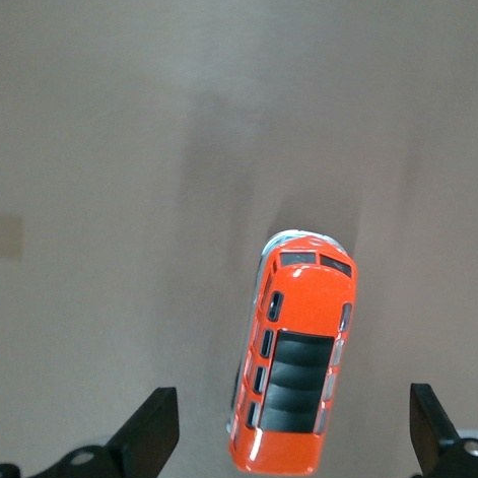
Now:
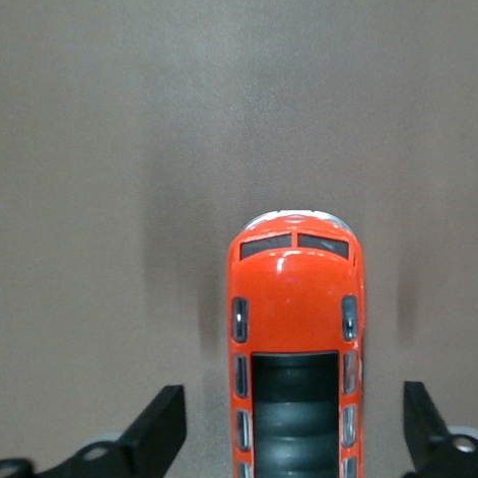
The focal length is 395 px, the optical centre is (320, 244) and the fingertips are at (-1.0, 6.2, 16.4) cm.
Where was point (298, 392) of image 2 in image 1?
[303, 359]
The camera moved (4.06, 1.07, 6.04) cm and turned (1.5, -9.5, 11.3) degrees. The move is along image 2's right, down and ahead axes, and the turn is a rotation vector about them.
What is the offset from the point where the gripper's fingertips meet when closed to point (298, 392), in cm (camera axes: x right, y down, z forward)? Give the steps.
Same point in image 1: (303, 359)
Lens distortion: small
With the camera's turn undone = (303, 359) rotated by (-1.5, 9.5, -11.3) degrees = (393, 366)
Parallax in x = 393 - 298 = 95 px
Pixels from centre = 393 - 320 = 73 px
Depth = (focal length × move right - pixels from centre × move ahead) / parallax = (395 × 4.06 - 73 × 6.04) / 95 = (1603.7 - 440.92) / 95 = 1162.78 / 95 = 12.2 cm
Right of the camera = (x - centre x) × depth / focal length = (298 - 320) × 12.2 / 395 = -0.7 cm
Down from the camera = (y - centre y) × depth / focal length = (392 - 244) × 12.2 / 395 = 4.6 cm
Offset = (right, down, depth) - fingertips = (-0.7, 4.6, 12.2) - (-1.0, 6.2, 16.4) = (0.3, -1.6, -4.2) cm
Between the fingers? no
